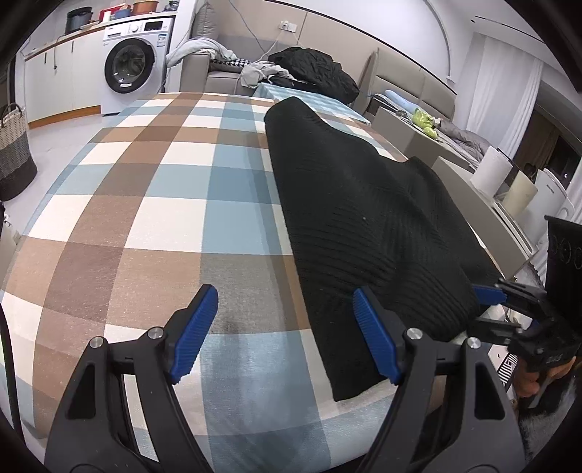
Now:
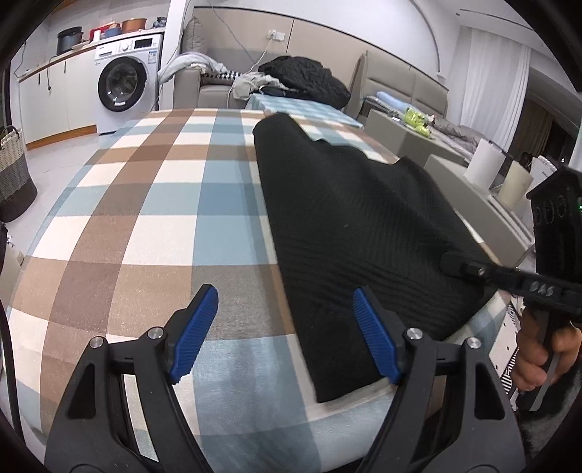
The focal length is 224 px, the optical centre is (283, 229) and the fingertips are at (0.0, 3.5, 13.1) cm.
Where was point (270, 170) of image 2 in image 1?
[283, 157]
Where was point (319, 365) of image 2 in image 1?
[333, 363]
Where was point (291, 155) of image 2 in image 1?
[307, 145]
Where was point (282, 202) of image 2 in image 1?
[297, 192]
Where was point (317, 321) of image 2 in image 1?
[333, 316]
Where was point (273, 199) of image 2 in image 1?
[286, 188]
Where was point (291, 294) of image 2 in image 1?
[307, 287]
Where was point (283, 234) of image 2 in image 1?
[299, 225]
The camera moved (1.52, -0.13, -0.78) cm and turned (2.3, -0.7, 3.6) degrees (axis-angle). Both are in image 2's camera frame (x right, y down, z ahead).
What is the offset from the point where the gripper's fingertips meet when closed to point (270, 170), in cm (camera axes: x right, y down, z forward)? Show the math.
Same point in image 1: (283, 157)
Lens distortion: small
Corrected for the turn = (283, 157) rotated by (-2.3, 0.7, -3.6) degrees = (282, 167)
Parallax in x = 282 - 270 = 12 px
Pixels from centre = 282 - 283 = -1 px
Depth = (focal length × move right - pixels from centre × move ahead) / parallax = (224 × 1.52 - (-1) × (-0.78)) / 12 = (340.48 - 0.78) / 12 = 339.7 / 12 = 28.3 cm
Right of the camera ≈ -1.7 cm
Down from the camera ≈ -7.7 cm
Offset = (right, down, depth) - fingertips = (-1.7, -7.7, 28.3) - (0.0, 3.5, 13.1) = (-1.7, -11.2, 15.2) cm
Between the fingers? no
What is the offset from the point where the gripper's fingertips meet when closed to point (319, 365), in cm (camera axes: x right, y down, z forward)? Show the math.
Same point in image 1: (333, 363)
Lens distortion: too large to triangulate
Depth ≈ 12.8 cm
Right of the camera ≈ 2.4 cm
Down from the camera ≈ 9.0 cm
Offset = (right, down, depth) - fingertips = (2.4, 9.0, 12.8) - (0.0, 3.5, 13.1) = (2.4, 5.5, -0.3) cm
Between the fingers? no
